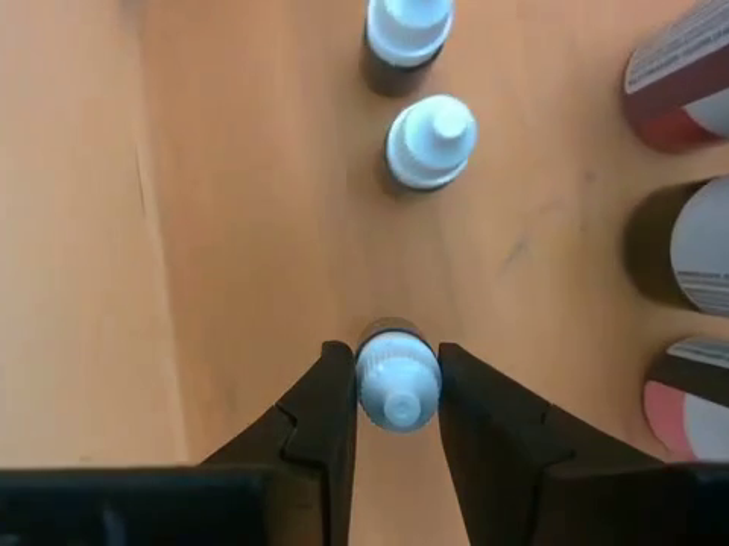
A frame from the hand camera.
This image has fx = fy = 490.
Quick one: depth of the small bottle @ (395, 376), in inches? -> 3.5 in.
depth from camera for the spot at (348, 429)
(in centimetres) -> 8.1 cm.
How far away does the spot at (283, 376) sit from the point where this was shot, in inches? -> 5.4 in.
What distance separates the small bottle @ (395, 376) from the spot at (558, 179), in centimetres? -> 8.0 cm.
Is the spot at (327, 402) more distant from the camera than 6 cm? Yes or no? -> Yes.
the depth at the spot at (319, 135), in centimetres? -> 13.4 cm.
